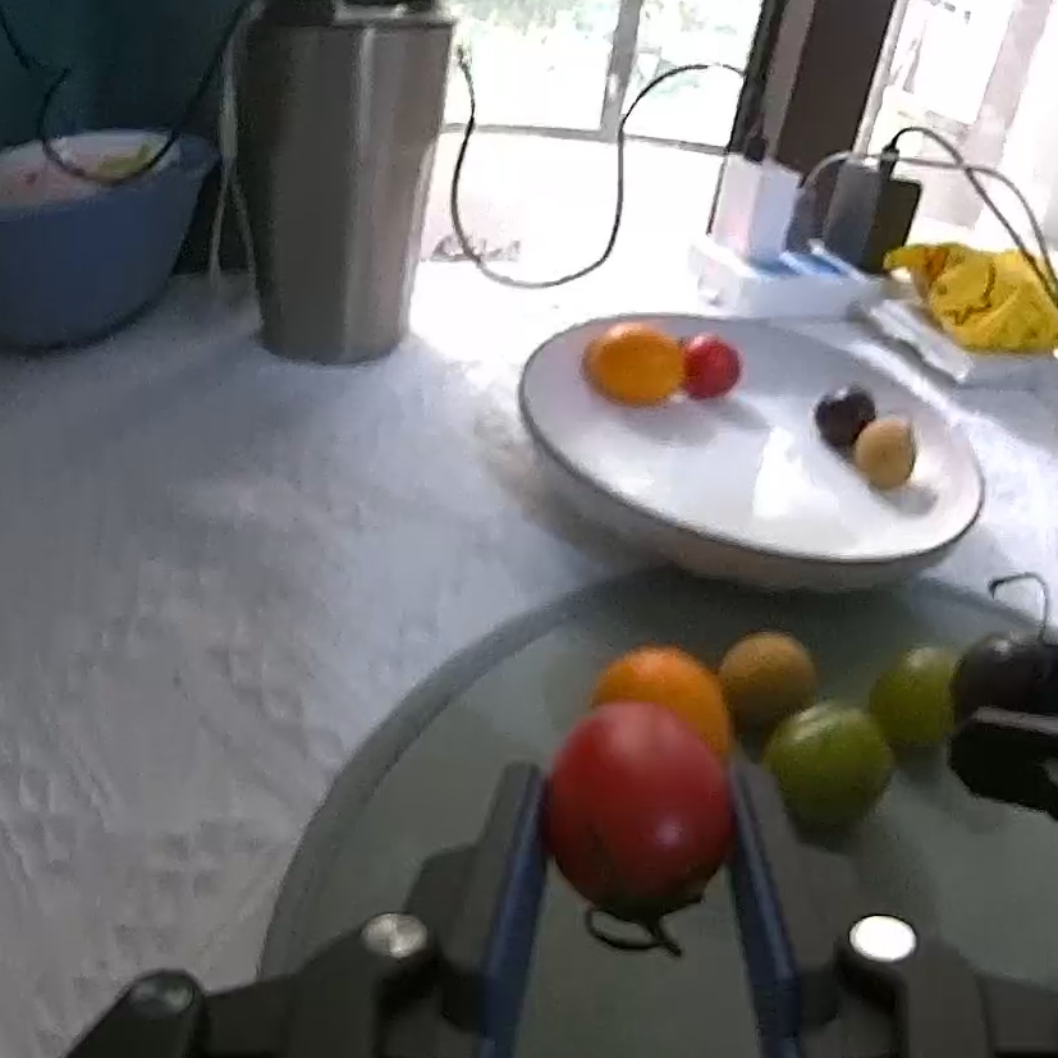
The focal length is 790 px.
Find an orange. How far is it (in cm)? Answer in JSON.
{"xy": [668, 678], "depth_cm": 17.8}
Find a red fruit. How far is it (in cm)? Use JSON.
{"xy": [639, 818], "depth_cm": 10.2}
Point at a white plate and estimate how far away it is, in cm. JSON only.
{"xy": [732, 488], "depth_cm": 28.3}
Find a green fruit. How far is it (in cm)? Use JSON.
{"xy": [830, 760], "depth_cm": 17.7}
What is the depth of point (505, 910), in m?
0.085
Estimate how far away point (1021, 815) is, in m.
0.202
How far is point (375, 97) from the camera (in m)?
0.238
